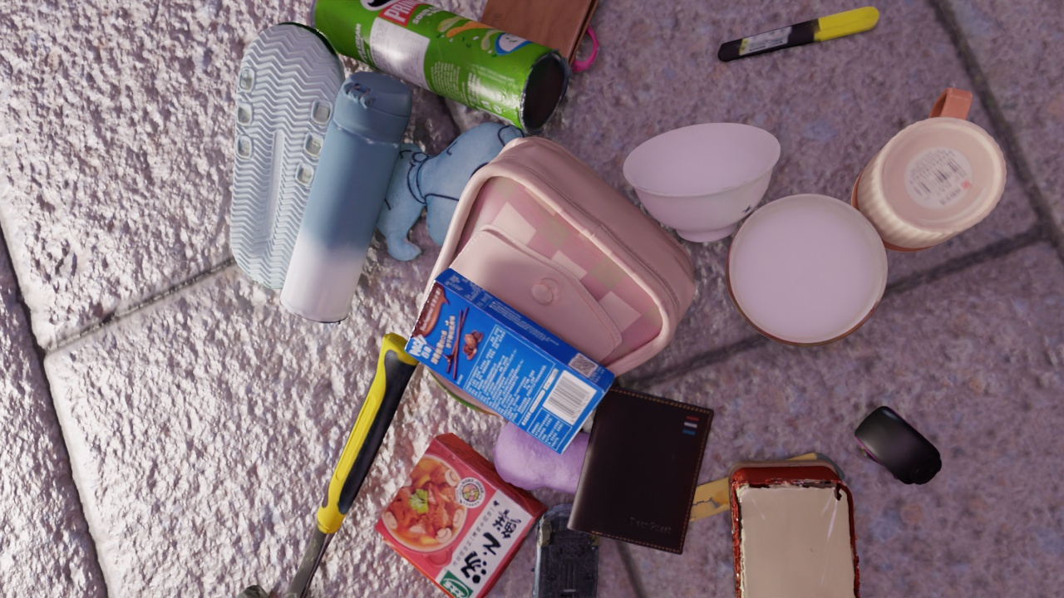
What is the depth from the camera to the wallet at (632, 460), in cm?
62.3
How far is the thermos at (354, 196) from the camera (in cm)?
66.4
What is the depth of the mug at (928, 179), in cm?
54.6
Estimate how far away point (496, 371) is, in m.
0.594
